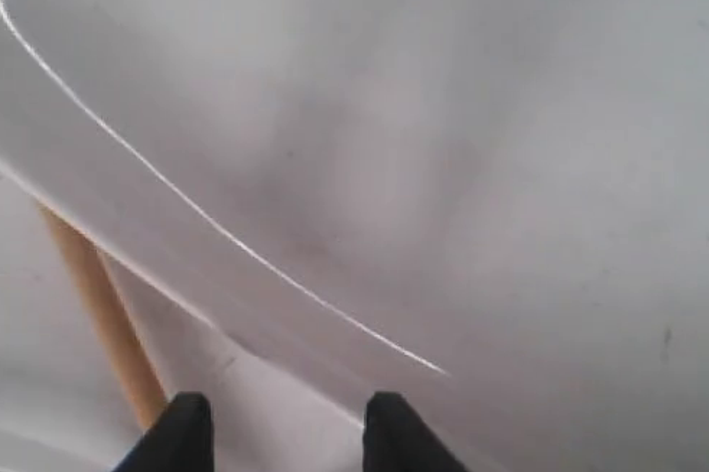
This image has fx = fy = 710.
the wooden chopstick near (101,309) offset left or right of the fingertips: 4 cm to the left
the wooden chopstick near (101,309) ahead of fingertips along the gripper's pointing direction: 3 cm
